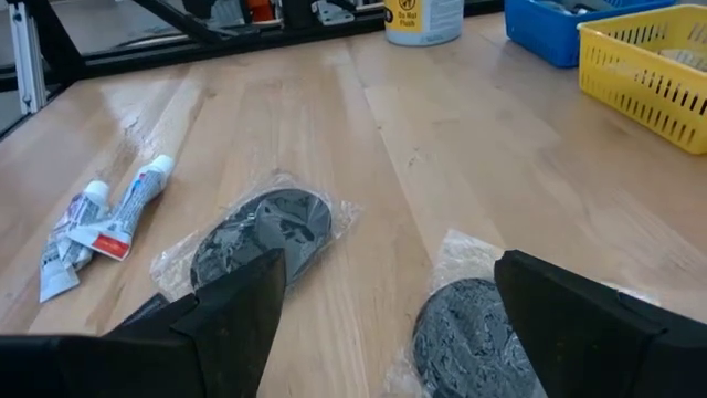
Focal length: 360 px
> Roughly how far is pixel <394, 276> from pixel <260, 368> in the actual scene?
4.7 in
> Roughly how far is pixel <391, 177> from pixel <248, 347> in the actual scene?
8.0 in
> Roughly how far is pixel <471, 380> from pixel <166, 269> in the actual scene?
7.5 in
> How far into the scene is pixel <394, 276>, counting from the camera?
7.8 in
> Distance of pixel <260, 368> from camera < 8 in?
yes
> How much distance separates the camera from pixel <248, 347>?
3.1 in
> I need to know: is pixel <391, 177> nearer the camera than pixel <166, 269> is?
no
